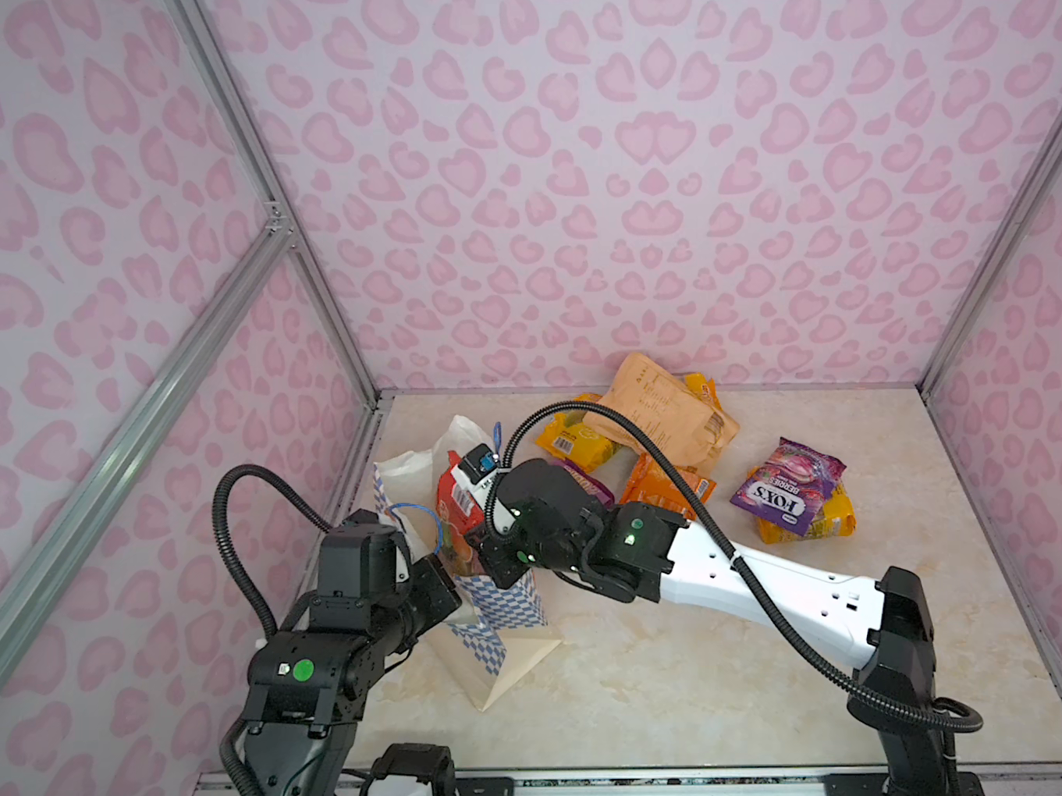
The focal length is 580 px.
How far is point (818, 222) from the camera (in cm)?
98.9
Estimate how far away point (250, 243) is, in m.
0.88
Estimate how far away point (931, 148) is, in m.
0.90
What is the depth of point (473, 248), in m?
1.01
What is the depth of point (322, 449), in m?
1.10
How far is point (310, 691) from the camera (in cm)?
42.9
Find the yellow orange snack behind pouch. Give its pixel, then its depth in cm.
(697, 378), 119.8 cm
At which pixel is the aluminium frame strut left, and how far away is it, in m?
(242, 285), 0.818 m
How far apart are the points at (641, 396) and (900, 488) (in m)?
0.51
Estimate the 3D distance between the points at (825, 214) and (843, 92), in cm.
18.6
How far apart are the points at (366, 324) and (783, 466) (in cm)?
82.3
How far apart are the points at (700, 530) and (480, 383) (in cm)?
83.9
